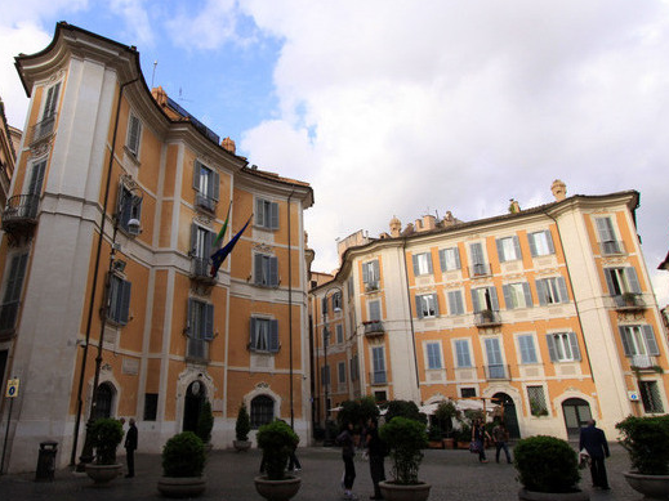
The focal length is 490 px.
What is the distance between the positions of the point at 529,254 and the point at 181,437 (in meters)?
29.1

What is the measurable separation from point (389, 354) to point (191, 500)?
26666 mm

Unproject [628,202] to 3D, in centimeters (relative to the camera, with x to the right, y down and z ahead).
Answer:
(1814, -304, 3355)

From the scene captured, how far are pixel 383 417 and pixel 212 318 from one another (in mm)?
13725

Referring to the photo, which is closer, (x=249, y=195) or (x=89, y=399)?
(x=89, y=399)

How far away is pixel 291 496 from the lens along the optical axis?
9726 mm

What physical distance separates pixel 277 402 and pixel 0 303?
14.0 meters

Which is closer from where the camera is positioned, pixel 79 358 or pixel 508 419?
pixel 79 358

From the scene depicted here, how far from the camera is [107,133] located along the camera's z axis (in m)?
18.8

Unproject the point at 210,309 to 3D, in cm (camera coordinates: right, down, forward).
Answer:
(-616, 291, 2358)

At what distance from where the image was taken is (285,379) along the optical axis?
25891 mm

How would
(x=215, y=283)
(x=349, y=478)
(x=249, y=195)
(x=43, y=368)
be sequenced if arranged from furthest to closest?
(x=249, y=195), (x=215, y=283), (x=43, y=368), (x=349, y=478)

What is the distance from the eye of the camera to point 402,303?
3683 cm

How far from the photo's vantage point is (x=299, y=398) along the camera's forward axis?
26.0m

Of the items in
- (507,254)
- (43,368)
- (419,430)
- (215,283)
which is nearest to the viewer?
(419,430)

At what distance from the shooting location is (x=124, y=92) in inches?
800

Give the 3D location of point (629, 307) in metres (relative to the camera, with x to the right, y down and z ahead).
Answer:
(17.07, 3.30, 31.57)

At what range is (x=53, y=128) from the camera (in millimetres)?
18066

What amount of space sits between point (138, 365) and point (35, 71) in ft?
44.1

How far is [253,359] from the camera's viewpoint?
25236 millimetres

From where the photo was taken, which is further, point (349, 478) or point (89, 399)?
point (89, 399)

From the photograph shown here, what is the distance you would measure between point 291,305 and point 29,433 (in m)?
15.2

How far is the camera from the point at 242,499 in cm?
1060
